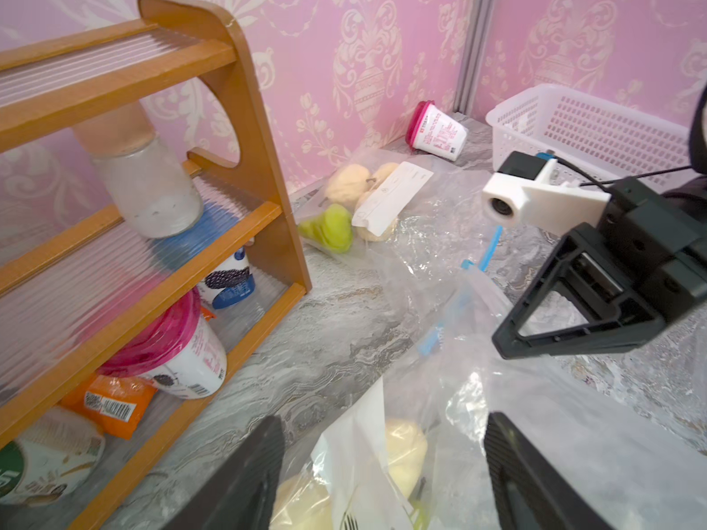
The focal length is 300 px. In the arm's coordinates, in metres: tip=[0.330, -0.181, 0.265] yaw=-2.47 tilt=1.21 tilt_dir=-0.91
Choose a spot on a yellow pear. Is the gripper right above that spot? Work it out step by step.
Yellow pear: pixel (405, 450)
Where the gripper would land: (379, 508)
Gap right in the image: about 0.021 m
Gap up in the image: about 0.032 m
Image right, in the arm's axes = (cos(yaw), sin(yaw)) = (cos(-2.47), sin(-2.47)) = (-0.783, -0.622)
Image up, in the arm's axes = (-sin(yaw), cos(yaw)) = (0.622, -0.783)
Move = gap right * image right + gap up * image up = 0.021 * (-0.783, -0.622) + 0.032 * (0.622, -0.783) = (0.003, -0.038) m
New position = tip + move = (0.330, -0.181) + (0.003, -0.038) = (0.333, -0.219) m
Distance to move = sqrt(0.003^2 + (-0.038)^2) = 0.038 m
Lined up (within 0.02 m)? 0.038 >= 0.02, so no
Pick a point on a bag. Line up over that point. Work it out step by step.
Bag: pixel (539, 411)
Where the gripper would land: (379, 508)
Gap right in the image: about 0.179 m
Gap up in the image: about 0.081 m
Image right, in the arm's axes = (cos(yaw), sin(yaw)) = (cos(-2.47), sin(-2.47)) = (-0.783, -0.622)
Image up, in the arm's axes = (-sin(yaw), cos(yaw)) = (0.622, -0.783)
Move = gap right * image right + gap up * image up = 0.179 * (-0.783, -0.622) + 0.081 * (0.622, -0.783) = (-0.090, -0.175) m
New position = tip + move = (0.330, -0.181) + (-0.090, -0.175) = (0.240, -0.356) m
Distance to move = sqrt((-0.090)^2 + (-0.175)^2) = 0.197 m
Lined up to begin with (within 0.02 m)? 0.197 >= 0.02, so no
